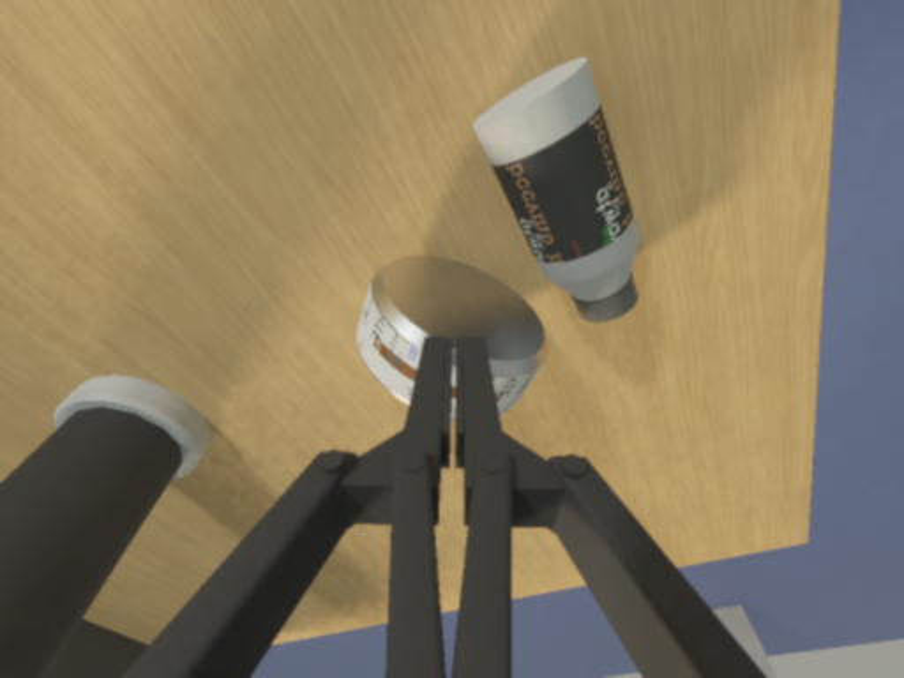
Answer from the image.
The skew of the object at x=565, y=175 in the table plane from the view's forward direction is 30°.
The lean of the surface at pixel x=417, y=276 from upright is 0°.
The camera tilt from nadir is 36°.
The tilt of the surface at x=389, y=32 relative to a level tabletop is 0°.
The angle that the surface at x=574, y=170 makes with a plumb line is 80°.
